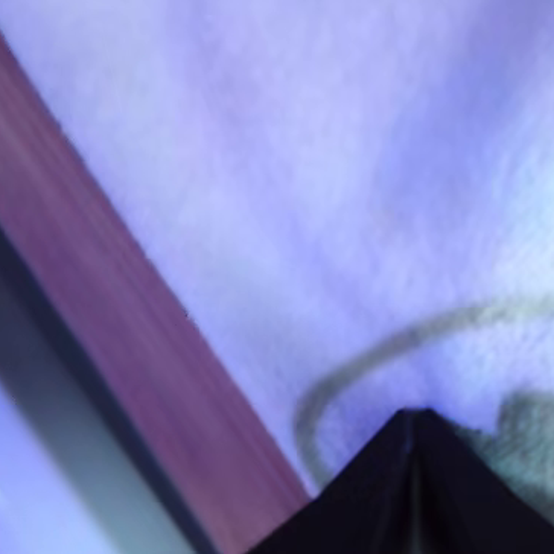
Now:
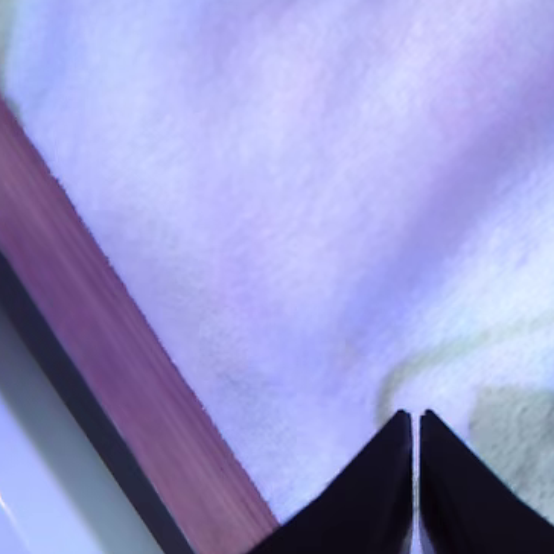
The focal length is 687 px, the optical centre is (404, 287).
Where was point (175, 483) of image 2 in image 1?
[140, 393]
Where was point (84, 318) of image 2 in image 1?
[26, 192]
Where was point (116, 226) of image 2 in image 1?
[53, 64]
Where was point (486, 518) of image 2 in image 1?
on the gripper
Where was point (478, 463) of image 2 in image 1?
on the gripper
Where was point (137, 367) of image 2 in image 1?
[90, 250]
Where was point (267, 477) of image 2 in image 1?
[248, 381]
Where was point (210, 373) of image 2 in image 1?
[176, 252]
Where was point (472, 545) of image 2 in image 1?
on the gripper
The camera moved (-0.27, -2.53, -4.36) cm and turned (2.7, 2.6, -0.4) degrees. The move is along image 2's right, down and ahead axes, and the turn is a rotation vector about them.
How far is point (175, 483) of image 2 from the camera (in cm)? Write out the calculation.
In image 1: (140, 393)
Lens distortion: small
With the camera's turn undone = (140, 393) rotated by (-2.7, -2.6, 0.4) degrees = (100, 427)
Disparity in x = 100 - 175 = -75 px
Pixels from centre = 100 - 404 = -304 px
Depth = (focal length * move right - pixels from centre * move ahead) / disparity = (687 * (-0.27) - (-304) * (-4.36)) / (-75) = (-185.49 - 1325.44) / (-75) = -1510.93 / (-75) = 20.1 cm
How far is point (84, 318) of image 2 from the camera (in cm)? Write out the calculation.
In image 1: (26, 192)
Lens distortion: small
With the camera's turn undone = (26, 192) rotated by (-2.7, -2.6, 0.4) degrees = (-13, 220)
Disparity in y = 220 - 318 = -98 px
Pixels from centre = 220 - 287 = -67 px
Depth = (focal length * move down - pixels from centre * move ahead) / disparity = (687 * (-2.53) - (-67) * (-4.36)) / (-98) = (-1738.11 - 292.12) / (-98) = -2030.23 / (-98) = 20.7 cm
